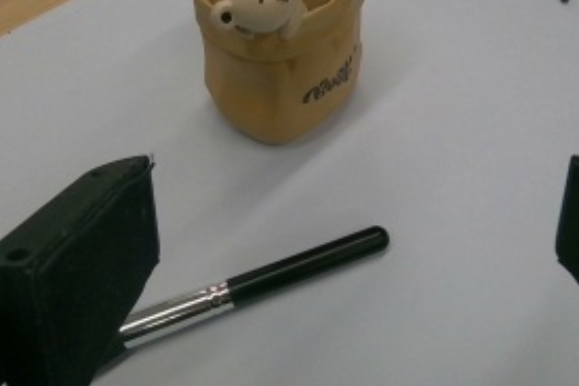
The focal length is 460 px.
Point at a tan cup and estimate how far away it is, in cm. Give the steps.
Location: (281, 81)
Edges: (203, 33), (358, 33)
Apparent size = 358 − 203 = 155 px
True size ≈ 7.2 cm
Distance from the camera = focal length × true size ÷ apparent size = 460 × 7.2 ÷ 155 = 21.4 cm
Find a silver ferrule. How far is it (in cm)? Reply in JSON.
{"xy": [184, 311], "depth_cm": 19.4}
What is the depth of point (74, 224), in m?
0.07
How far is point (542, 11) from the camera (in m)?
0.29
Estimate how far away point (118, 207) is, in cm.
7.7
